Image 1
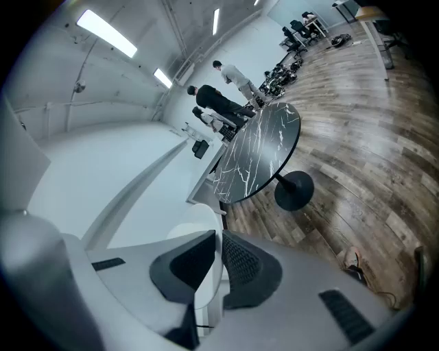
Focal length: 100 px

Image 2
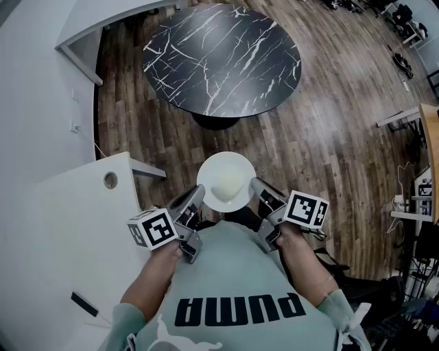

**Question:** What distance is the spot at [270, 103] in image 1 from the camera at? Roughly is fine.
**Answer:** 2.23 meters

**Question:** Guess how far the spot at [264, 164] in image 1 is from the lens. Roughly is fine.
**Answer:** 0.43 meters

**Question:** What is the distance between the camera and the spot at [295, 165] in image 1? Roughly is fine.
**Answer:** 1.02 meters

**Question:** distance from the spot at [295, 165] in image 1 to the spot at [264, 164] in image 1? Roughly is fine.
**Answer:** 0.89 meters

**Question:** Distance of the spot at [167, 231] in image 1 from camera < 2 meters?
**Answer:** Yes

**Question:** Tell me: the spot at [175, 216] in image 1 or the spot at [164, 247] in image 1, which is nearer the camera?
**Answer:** The spot at [164, 247] in image 1

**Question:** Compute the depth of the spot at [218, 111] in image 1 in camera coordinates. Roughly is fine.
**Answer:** 2.00 meters

